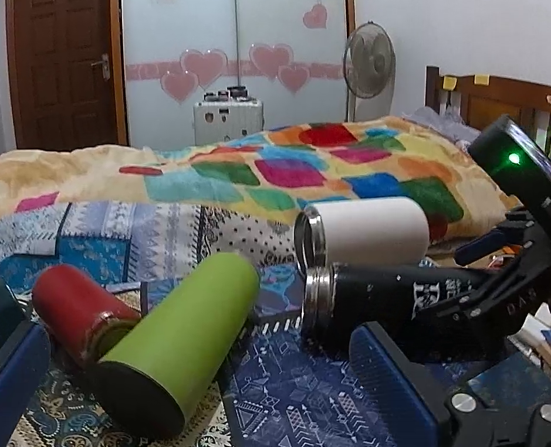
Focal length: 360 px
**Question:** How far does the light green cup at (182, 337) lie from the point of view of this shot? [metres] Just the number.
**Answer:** 0.21

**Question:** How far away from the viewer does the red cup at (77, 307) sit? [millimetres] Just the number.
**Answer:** 229

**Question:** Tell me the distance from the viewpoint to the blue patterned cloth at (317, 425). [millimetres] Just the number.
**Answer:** 210

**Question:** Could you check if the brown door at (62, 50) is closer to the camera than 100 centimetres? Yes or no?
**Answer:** No.

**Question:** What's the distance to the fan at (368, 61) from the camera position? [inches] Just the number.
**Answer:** 69

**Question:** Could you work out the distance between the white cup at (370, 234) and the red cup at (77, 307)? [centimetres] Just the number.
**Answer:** 27

